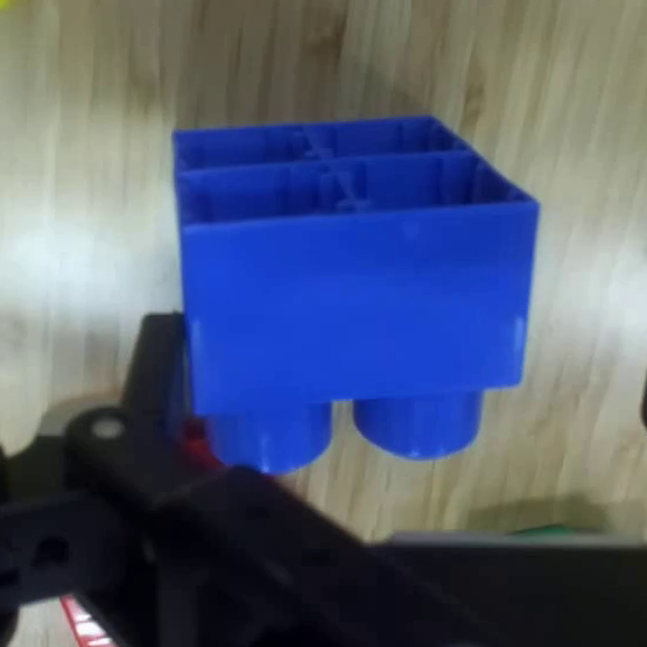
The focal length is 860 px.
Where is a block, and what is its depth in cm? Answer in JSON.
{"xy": [359, 306], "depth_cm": 14.4}
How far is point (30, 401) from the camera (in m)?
0.23
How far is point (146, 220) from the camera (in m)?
0.21
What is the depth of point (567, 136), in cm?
21.0
